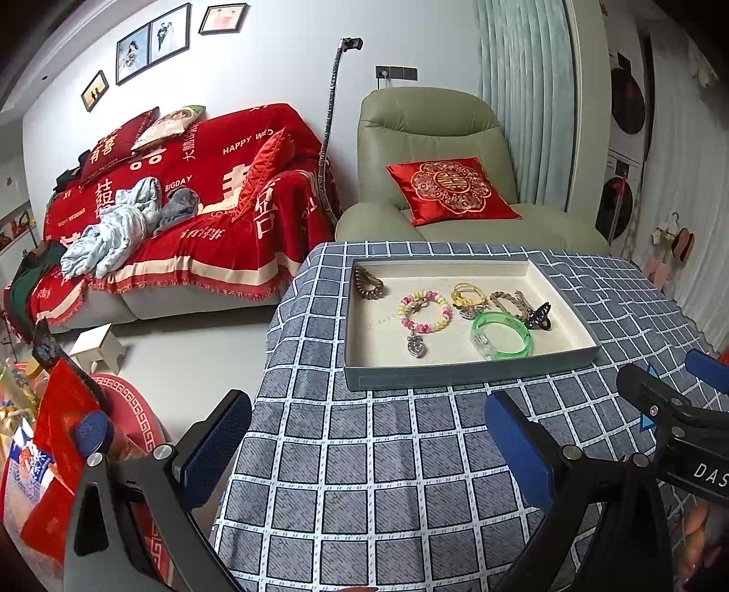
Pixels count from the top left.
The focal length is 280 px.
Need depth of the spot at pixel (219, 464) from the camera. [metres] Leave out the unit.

0.076

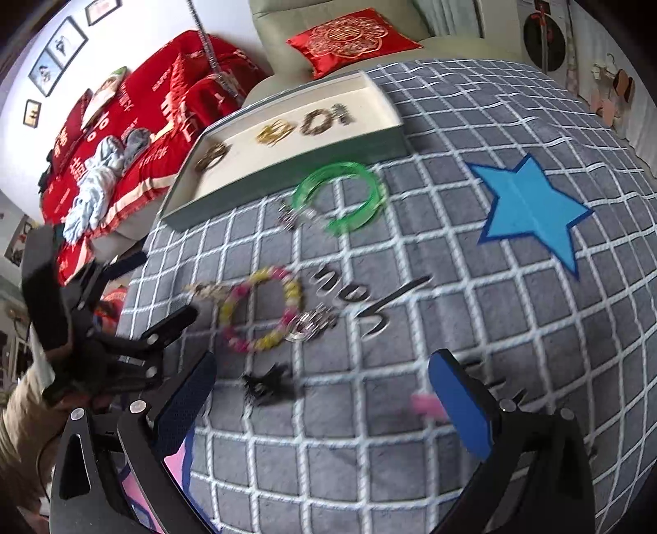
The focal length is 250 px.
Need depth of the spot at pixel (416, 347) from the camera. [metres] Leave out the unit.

0.138

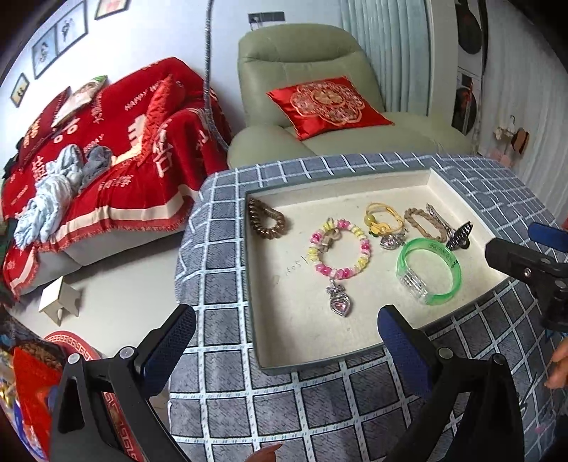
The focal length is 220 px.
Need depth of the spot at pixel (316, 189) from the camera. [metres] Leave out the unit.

0.280

